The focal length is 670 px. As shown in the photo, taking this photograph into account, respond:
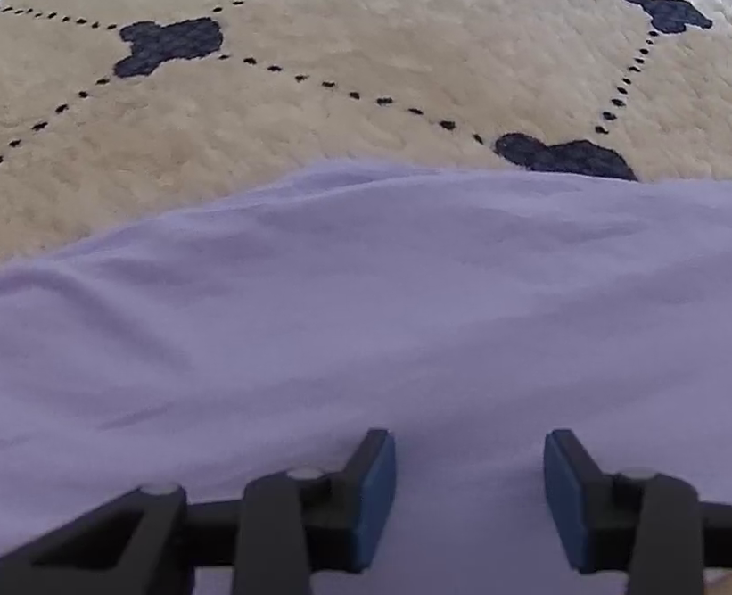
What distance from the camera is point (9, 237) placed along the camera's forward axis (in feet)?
0.77

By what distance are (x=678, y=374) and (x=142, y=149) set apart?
0.724 ft

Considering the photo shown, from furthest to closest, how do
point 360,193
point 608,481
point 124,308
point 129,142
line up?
point 129,142 > point 360,193 > point 124,308 > point 608,481

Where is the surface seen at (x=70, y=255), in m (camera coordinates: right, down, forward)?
(-0.099, -0.013, 0.207)

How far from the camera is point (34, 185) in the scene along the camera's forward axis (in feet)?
0.83

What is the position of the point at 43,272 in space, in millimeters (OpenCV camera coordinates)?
(-106, -8, 201)

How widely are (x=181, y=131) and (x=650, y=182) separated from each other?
0.20 meters

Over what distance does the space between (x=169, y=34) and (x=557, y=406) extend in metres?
0.28

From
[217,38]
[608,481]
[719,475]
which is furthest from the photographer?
[217,38]

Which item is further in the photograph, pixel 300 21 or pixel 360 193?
pixel 300 21

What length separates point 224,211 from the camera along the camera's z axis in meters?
0.22

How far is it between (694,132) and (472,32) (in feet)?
0.43

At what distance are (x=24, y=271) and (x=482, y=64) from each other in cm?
23.2

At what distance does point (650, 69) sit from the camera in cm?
32.8

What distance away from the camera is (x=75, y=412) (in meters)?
0.18

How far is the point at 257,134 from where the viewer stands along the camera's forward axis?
268 millimetres

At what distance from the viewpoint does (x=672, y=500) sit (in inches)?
3.45

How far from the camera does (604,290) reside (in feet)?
0.68

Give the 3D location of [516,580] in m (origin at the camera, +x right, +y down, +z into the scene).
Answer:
(0.034, 0.068, 0.147)

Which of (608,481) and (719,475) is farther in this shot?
(719,475)

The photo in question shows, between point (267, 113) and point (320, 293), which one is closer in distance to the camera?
point (320, 293)

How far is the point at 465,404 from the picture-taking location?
18.0cm
